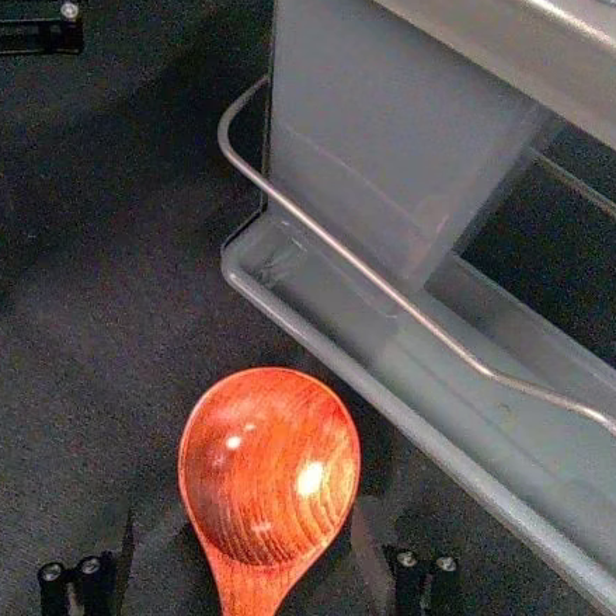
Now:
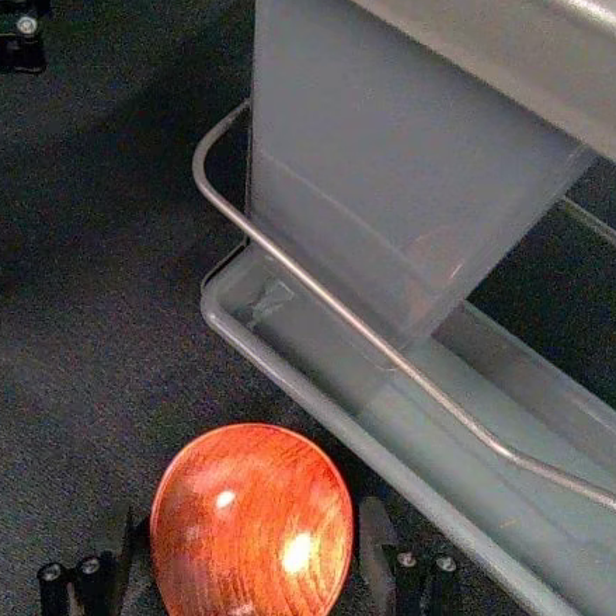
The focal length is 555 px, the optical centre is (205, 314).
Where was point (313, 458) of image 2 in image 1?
[325, 398]
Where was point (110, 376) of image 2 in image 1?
[139, 331]
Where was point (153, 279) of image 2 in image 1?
[177, 244]
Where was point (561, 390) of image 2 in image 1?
[551, 341]
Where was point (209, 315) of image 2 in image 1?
[229, 274]
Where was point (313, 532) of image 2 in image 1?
[325, 463]
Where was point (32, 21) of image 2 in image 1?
[74, 7]
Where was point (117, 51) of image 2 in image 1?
[140, 34]
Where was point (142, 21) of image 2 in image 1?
[163, 6]
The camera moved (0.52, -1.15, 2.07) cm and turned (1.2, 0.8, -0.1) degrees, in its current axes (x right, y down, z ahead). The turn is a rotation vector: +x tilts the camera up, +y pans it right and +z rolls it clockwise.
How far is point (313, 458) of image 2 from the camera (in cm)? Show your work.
Match in image 1: (325, 398)
Lens distortion: small
Corrected for the turn = (325, 398) rotated by (-1.2, -0.8, 0.1) degrees = (317, 410)
Parallax in y = 410 − 458 = -48 px
Pixels from centre = 410 − 314 = 96 px
Depth = (focal length × move down − pixels from centre × move ahead) / parallax = (555 × (-1.15) − 96 × 2.07) / (-48) = (-638.25 − 198.72) / (-48) = -836.97 / (-48) = 17.4 cm
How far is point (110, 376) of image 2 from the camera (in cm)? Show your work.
Match in image 1: (139, 331)
Lens distortion: small
Corrected for the turn = (139, 331) rotated by (-1.2, -0.8, 0.1) degrees = (131, 343)
Parallax in y = 343 − 376 = -33 px
Pixels from centre = 343 − 314 = 29 px
Depth = (focal length × move down − pixels from centre × move ahead) / parallax = (555 × (-1.15) − 29 × 2.07) / (-33) = (-638.25 − 60.03) / (-33) = -698.28 / (-33) = 21.2 cm
